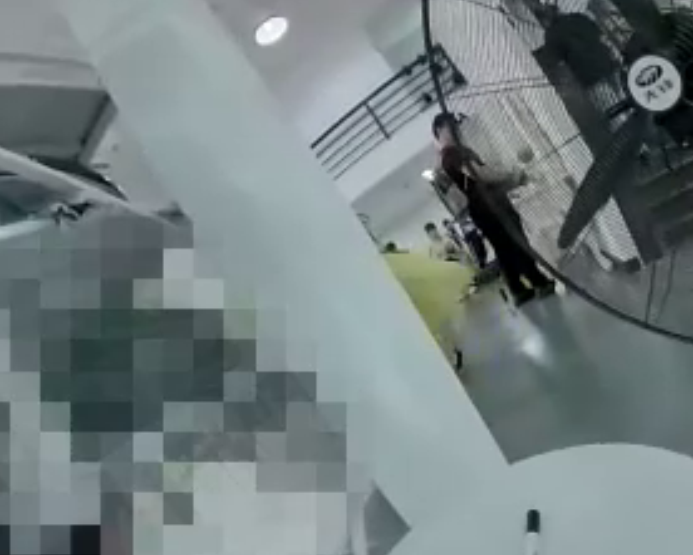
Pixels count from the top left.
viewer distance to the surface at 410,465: 70.9 cm
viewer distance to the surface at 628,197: 47.2 cm
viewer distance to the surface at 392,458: 71.9 cm
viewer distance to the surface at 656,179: 42.8 cm
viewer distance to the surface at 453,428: 73.2 cm
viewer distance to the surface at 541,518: 34.0 cm
